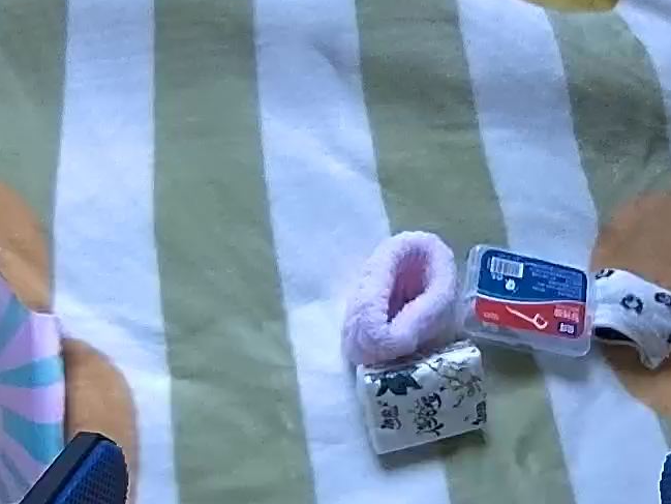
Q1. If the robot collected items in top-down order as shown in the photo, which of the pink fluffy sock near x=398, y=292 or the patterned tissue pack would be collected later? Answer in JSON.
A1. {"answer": "the patterned tissue pack"}

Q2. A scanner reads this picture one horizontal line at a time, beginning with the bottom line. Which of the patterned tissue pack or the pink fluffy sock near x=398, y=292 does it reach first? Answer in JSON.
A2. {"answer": "the patterned tissue pack"}

